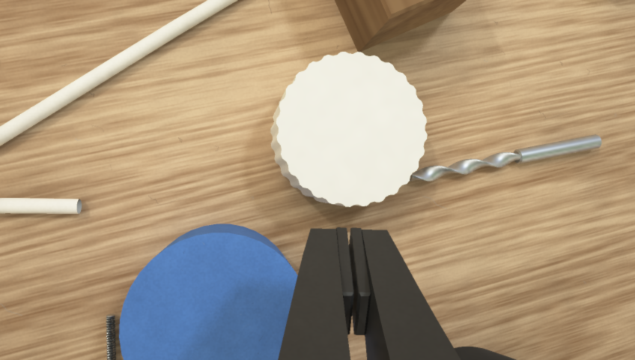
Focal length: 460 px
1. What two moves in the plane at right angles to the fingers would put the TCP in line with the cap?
right by 0.4 centimeters, up by 0.5 centimeters
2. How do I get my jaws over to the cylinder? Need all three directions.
left by 3.7 centimeters, down by 2.9 centimeters, forward by 1.3 centimeters
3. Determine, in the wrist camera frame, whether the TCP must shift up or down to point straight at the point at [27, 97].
up
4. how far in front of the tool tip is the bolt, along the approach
approx. 2.4 centimeters
